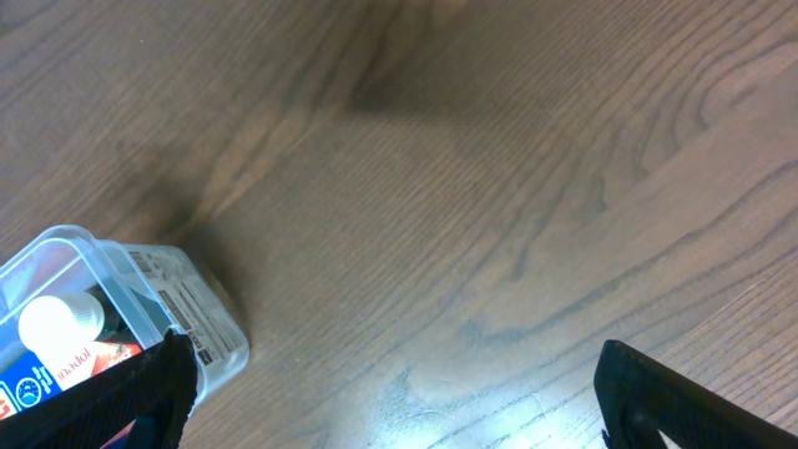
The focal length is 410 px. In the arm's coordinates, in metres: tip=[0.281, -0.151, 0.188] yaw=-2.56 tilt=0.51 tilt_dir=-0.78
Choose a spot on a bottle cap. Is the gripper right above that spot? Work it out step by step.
Bottle cap: pixel (62, 319)
Where the gripper would land: (429, 291)
Error right in the image: about -0.176 m
Error up in the image: about -0.006 m
Image right, in the arm's axes = (cos(yaw), sin(yaw)) = (cos(-2.56), sin(-2.56)) = (-0.836, -0.549)
Image up, in the arm's axes = (-sin(yaw), cos(yaw)) = (0.549, -0.836)
Move = error right * image right + error up * image up = -0.176 * (-0.836, -0.549) + (-0.006) * (0.549, -0.836) = (0.144, 0.102) m
Target = tip + move = (0.281, -0.151) + (0.144, 0.102) = (0.425, -0.049) m
Length of the move = sqrt(0.144^2 + 0.102^2) = 0.176 m
Lined up (within 0.02 m)? 0.176 >= 0.02, so no
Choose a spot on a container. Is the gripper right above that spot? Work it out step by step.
Container: pixel (147, 278)
Where the gripper would land: (429, 291)
Error right in the image: about -0.168 m
Error up in the image: about 0.011 m
Image right, in the arm's axes = (cos(yaw), sin(yaw)) = (cos(-2.56), sin(-2.56)) = (-0.836, -0.549)
Image up, in the arm's axes = (-sin(yaw), cos(yaw)) = (0.549, -0.836)
Move = error right * image right + error up * image up = -0.168 * (-0.836, -0.549) + 0.011 * (0.549, -0.836) = (0.146, 0.083) m
Target = tip + move = (0.281, -0.151) + (0.146, 0.083) = (0.427, -0.068) m
Length of the move = sqrt(0.146^2 + 0.083^2) = 0.168 m
Lined up (within 0.02 m)? 0.168 >= 0.02, so no
